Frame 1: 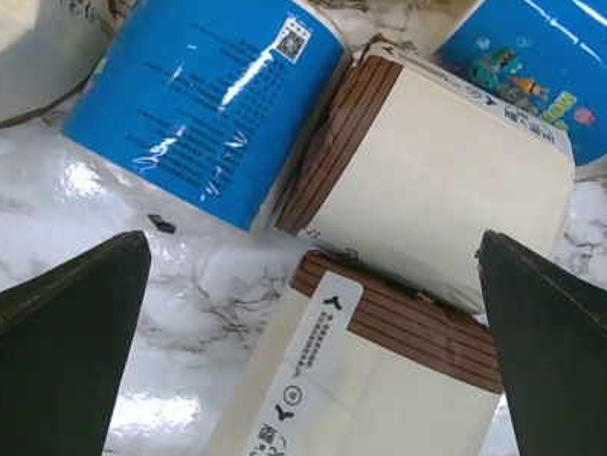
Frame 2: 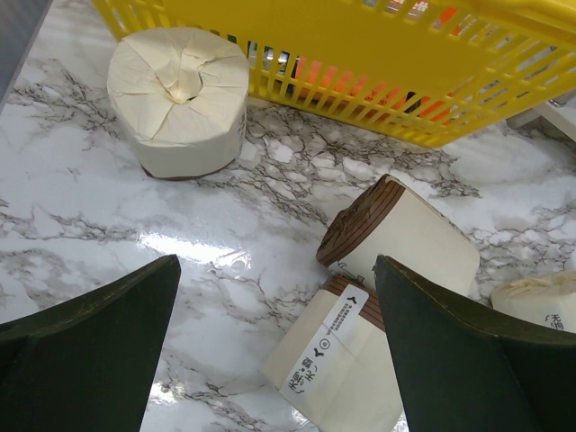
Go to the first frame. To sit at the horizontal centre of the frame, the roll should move left.
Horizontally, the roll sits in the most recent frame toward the left.
